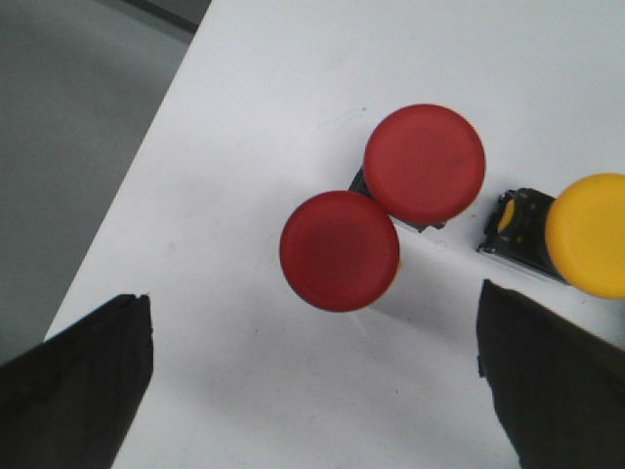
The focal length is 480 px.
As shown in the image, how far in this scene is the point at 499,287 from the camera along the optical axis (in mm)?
108

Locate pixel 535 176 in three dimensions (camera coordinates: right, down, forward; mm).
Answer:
(105, -17, 227)

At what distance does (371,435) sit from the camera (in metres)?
0.221

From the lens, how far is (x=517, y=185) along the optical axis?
0.746 feet

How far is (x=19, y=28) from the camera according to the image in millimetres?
1103

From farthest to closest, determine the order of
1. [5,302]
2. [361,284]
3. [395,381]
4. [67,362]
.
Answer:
[5,302] > [395,381] > [361,284] > [67,362]

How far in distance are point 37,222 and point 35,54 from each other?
15.08 inches

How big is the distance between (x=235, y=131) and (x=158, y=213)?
5.5cm

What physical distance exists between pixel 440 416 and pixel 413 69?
16.3cm

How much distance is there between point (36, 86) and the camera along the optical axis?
42.92 inches

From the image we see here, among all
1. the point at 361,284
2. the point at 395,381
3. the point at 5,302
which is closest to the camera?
the point at 361,284

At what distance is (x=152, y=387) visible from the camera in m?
0.227

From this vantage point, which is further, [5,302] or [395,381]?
[5,302]

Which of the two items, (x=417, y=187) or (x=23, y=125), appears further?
(x=23, y=125)

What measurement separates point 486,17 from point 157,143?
0.562 feet

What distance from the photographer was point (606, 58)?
229mm

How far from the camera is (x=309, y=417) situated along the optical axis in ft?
0.731

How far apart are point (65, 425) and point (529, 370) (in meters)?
0.080

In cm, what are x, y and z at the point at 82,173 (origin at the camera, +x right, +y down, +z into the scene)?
(-51.1, -8.7, 106.8)

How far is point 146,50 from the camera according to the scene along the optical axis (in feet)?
3.529

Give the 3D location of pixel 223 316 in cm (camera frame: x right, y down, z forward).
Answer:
(-4.3, 4.9, 22.8)

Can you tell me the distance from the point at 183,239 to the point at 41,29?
1.116m

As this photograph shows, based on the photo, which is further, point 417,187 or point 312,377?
point 312,377
